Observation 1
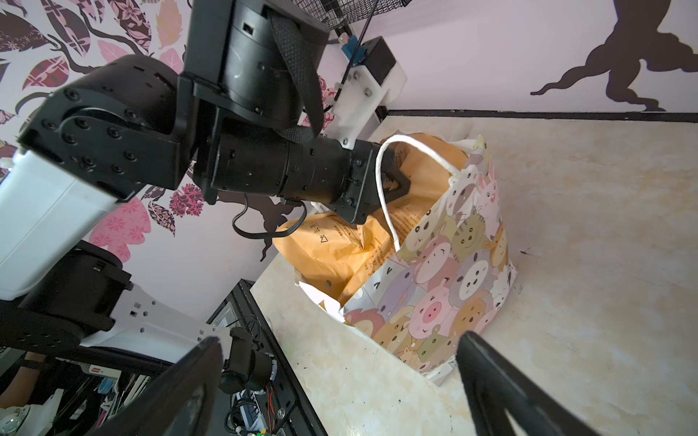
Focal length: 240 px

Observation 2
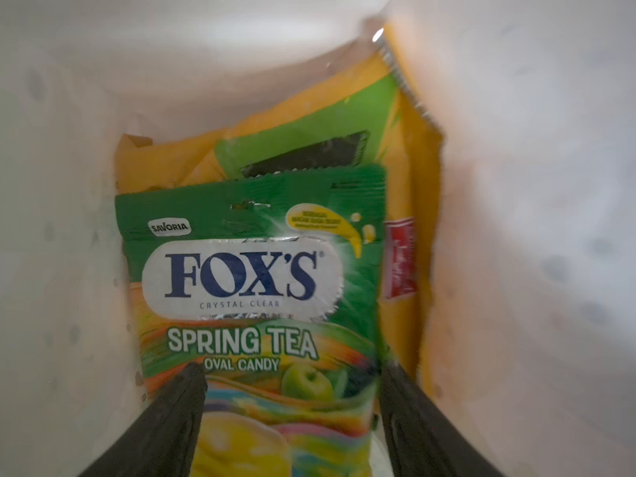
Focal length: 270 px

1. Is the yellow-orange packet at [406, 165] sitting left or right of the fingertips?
right
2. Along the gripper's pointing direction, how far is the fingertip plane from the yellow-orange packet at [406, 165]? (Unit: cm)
3.8 centimetres
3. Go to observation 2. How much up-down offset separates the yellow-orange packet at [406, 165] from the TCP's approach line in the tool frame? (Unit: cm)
up by 6.2 centimetres
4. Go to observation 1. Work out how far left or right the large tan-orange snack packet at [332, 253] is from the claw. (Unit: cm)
left by 0.5 centimetres
